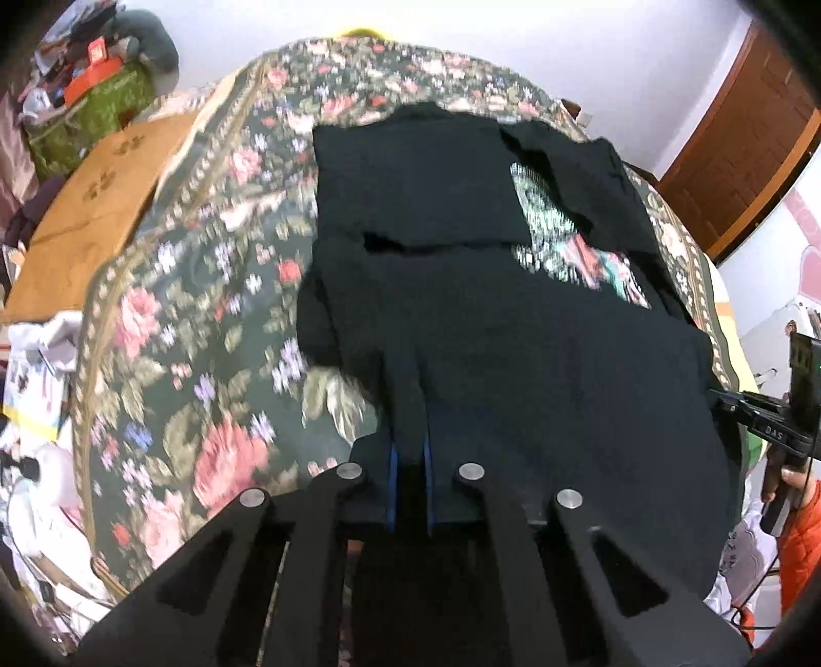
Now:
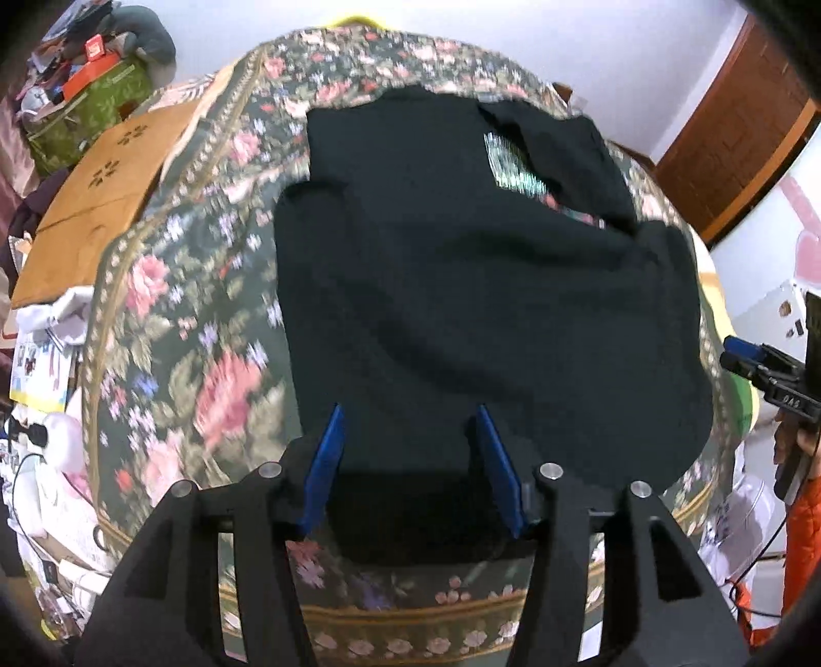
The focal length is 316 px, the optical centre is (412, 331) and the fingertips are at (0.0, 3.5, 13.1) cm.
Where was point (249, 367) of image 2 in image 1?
[254, 441]
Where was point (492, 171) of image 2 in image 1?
[520, 206]
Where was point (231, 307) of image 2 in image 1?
[230, 361]
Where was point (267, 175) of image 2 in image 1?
[267, 201]
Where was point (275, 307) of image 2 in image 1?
[281, 370]
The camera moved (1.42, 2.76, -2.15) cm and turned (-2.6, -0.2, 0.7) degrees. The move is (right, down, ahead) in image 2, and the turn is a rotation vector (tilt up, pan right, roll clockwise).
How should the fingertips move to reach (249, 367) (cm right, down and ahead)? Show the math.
Same point in image 1: (254, 441)
Lens distortion: too large to triangulate
Depth by eye ~ 15.3 cm
Right of the camera ~ -8.8 cm
Down from the camera ~ 2.0 cm
Offset = (right, down, depth) - fingertips = (-8.8, 2.0, 15.3) - (0.0, 3.5, 13.1) = (-8.8, -1.5, 2.2) cm
Is that point where the fingertips would close? no
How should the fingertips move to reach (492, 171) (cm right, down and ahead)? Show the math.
Same point in image 1: (520, 206)
Lens distortion: noticeable, but triangulation still works here
With the camera's turn undone = (520, 206) rotated by (2.6, 0.2, -0.7) degrees = (522, 188)
Shift in x = 522 - 492 = 30 px
Pixels from centre = 522 - 412 = 110 px
Depth = (focal length * move right - pixels from centre * move ahead) / shift = (316 * 1.42 - 110 * (-2.15)) / 30 = (448.72 - (-236.5)) / 30 = 685.22 / 30 = 22.8 cm
Right of the camera ~ 6.6 cm
Down from the camera ~ -13.1 cm
Offset = (right, down, depth) - fingertips = (6.6, -13.1, 22.8) - (0.0, 3.5, 13.1) = (6.6, -16.6, 9.7) cm
Is that point where the fingertips would close? no
